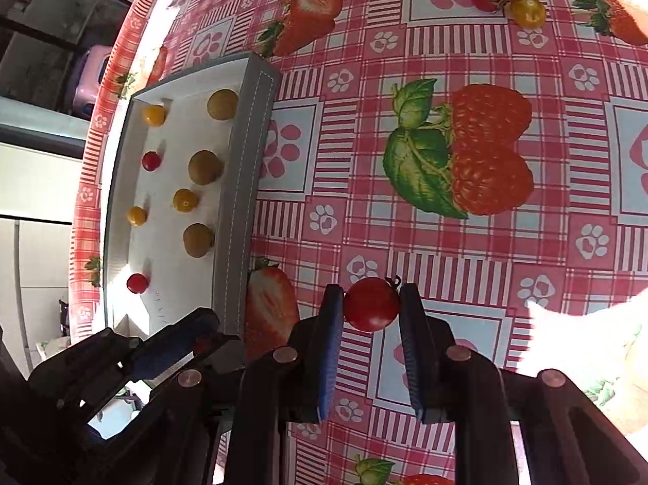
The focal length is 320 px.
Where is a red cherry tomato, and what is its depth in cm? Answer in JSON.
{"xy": [372, 301], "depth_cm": 11.4}
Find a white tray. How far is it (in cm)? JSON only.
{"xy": [184, 282], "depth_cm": 23.7}
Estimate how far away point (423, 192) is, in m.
0.172
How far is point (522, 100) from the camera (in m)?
0.155
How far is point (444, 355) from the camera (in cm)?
7.8
